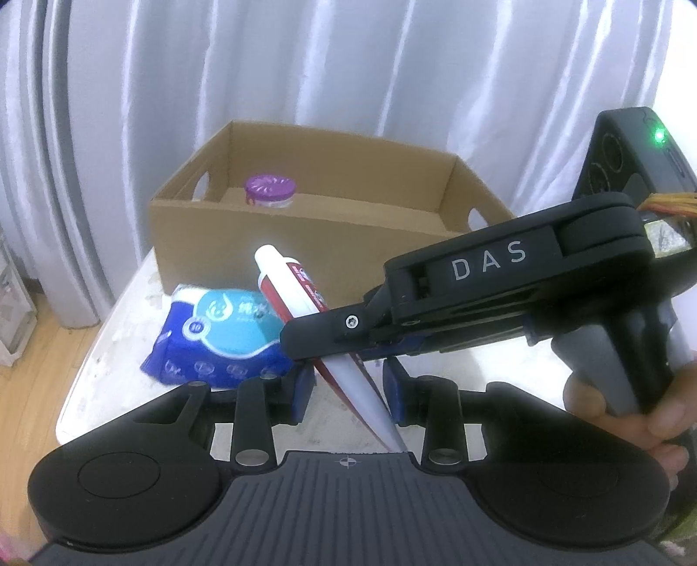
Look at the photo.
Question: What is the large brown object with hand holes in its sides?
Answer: An open cardboard box

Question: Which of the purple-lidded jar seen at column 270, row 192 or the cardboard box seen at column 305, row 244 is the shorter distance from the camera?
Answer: cardboard box

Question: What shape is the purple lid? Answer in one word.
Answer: Round

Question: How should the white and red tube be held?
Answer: Gently, without squeezing it hard

